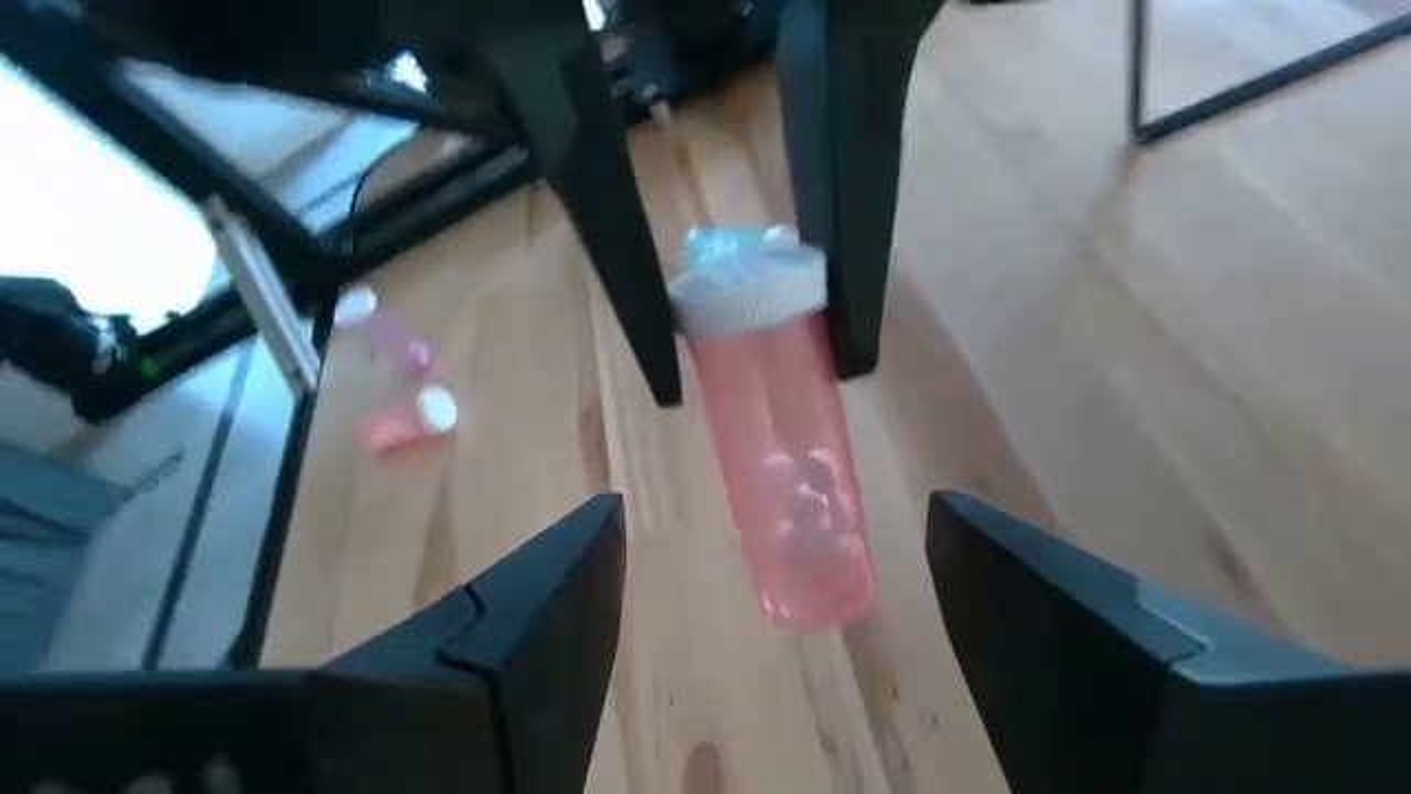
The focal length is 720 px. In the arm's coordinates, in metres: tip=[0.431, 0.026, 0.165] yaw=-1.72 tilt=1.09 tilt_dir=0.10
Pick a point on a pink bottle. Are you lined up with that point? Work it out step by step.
Pink bottle: pixel (777, 451)
Going straight down, the gripper lands at: (810, 549)
Offset right in the picture ≈ -0.001 m
Offset up in the picture ≈ 0.013 m
Picture right, in the arm's axes = (cos(yaw), sin(yaw)) = (cos(-1.72), sin(-1.72)) = (-0.149, -0.989)
Picture up, in the arm's axes = (-sin(yaw), cos(yaw)) = (0.989, -0.149)
Move = offset right × picture right + offset up × picture up = -0.001 × (-0.149, -0.989) + 0.013 × (0.989, -0.149) = (0.013, -0.001) m
New position = tip + move = (0.431, 0.026) + (0.013, -0.001) = (0.444, 0.025) m
Length of the move = √(0.013² + (-0.001)²) = 0.013 m
Lined up (within 0.02 m)? 0.013 < 0.02, so yes
